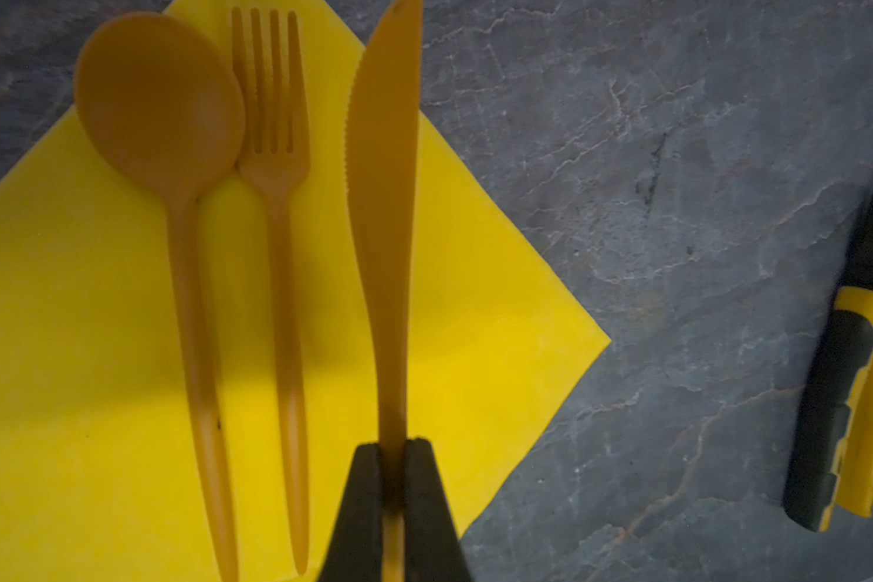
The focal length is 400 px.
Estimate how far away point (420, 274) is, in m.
0.147
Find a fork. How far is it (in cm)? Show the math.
Pixel: (276, 141)
Edge pixels: (267, 40), (294, 563)
Span in pixels = sqrt((294 - 267)^2 + (563 - 40)^2) = 524 px
Real span: about 17.0 cm
Depth = focal length * real span / span in pixels = 400 * 17.0 / 524 = 13.0 cm
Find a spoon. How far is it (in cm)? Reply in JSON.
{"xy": [159, 97], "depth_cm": 10.7}
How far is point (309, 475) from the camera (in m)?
0.144
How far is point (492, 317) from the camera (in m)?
0.157
